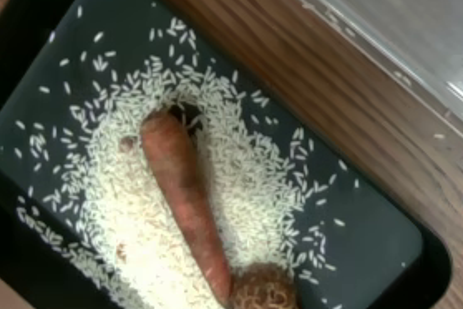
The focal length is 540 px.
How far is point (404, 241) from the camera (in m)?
0.312
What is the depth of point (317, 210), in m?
0.314
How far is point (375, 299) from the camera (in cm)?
32.0
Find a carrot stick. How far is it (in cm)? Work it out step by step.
Pixel: (163, 133)
Opposite edges: (155, 113), (228, 307)
Span in pixels = sqrt((228 - 155)**2 + (307 - 113)**2) = 207 px
Actual span ~ 12.1 cm
Distance from the camera = focal length * actual span / span in pixels = 540 * 12.1 / 207 = 31.6 cm
